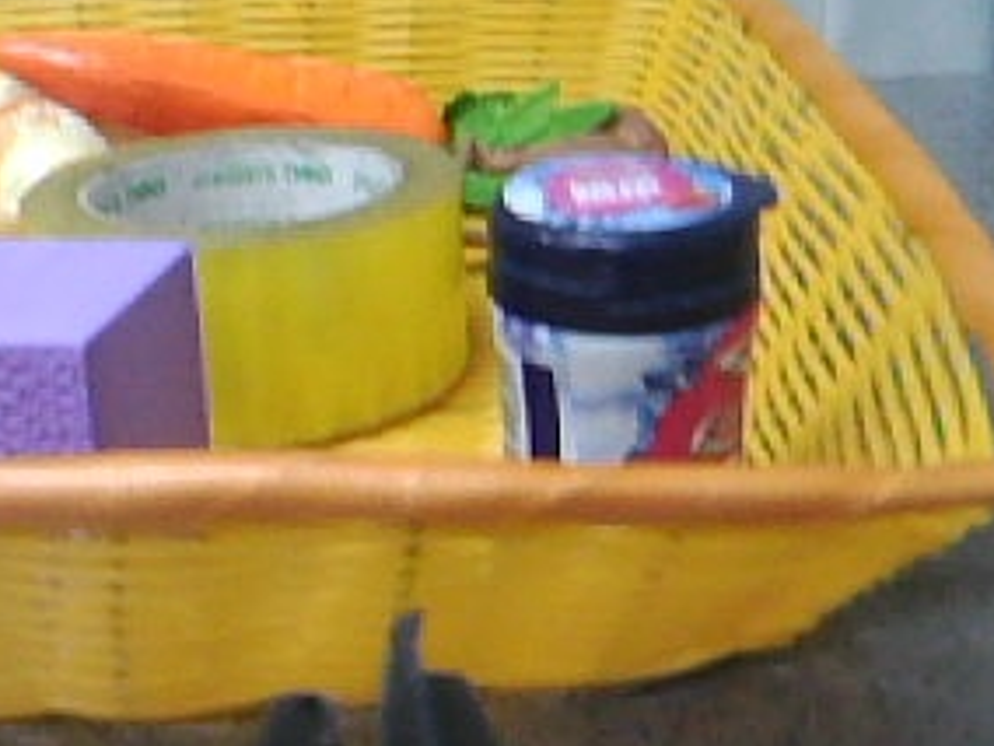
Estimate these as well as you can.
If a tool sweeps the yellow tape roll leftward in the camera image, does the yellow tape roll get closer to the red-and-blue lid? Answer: no
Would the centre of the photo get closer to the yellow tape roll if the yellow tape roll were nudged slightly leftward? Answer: no
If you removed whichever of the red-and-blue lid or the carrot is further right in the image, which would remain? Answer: the carrot
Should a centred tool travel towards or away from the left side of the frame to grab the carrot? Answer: towards
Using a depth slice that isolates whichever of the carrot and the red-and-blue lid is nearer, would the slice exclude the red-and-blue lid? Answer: no
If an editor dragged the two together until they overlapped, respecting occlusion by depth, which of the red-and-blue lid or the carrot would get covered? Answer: the carrot
